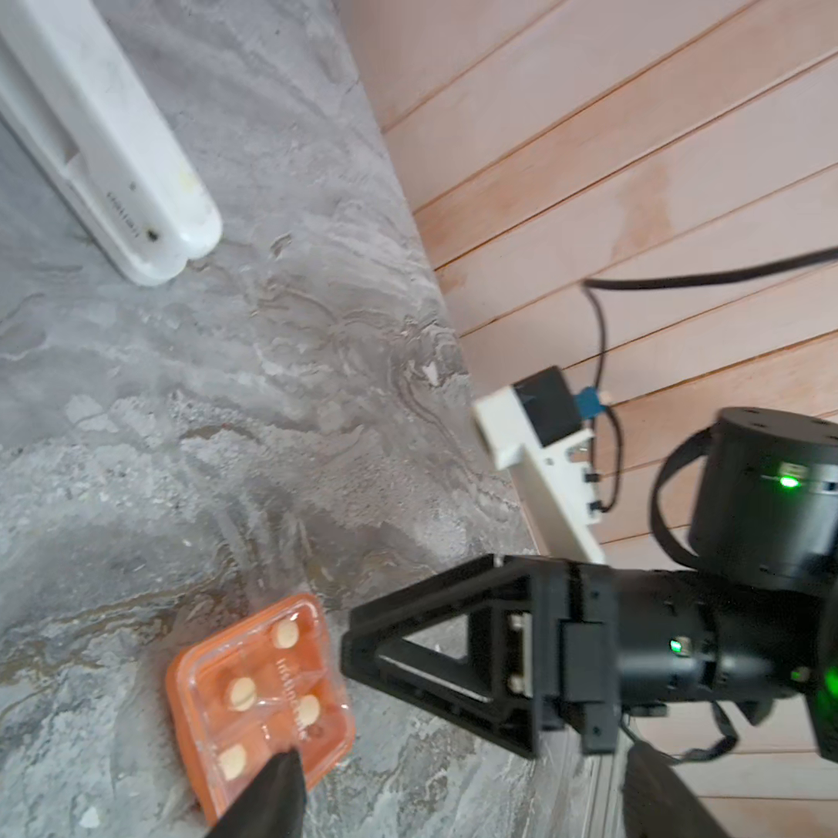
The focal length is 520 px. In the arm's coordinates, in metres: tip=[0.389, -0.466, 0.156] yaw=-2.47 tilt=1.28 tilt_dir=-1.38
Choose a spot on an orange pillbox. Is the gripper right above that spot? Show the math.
Orange pillbox: at (261, 705)
Where the gripper would land: (92, 785)
Error right in the image ≈ 0.048 m
Error up in the image ≈ 0.027 m
Image right, in the arm's axes = (cos(yaw), sin(yaw)) = (cos(-2.47), sin(-2.47)) = (-0.783, -0.622)
Image up, in the arm's axes = (-sin(yaw), cos(yaw)) = (0.622, -0.783)
Move = error right * image right + error up * image up = 0.048 * (-0.783, -0.622) + 0.027 * (0.622, -0.783) = (-0.021, -0.051) m
New position = tip + move = (0.389, -0.466) + (-0.021, -0.051) = (0.368, -0.517) m
Length of the move = sqrt((-0.021)^2 + (-0.051)^2) = 0.055 m
Lined up (within 0.02 m)? 0.055 >= 0.02, so no
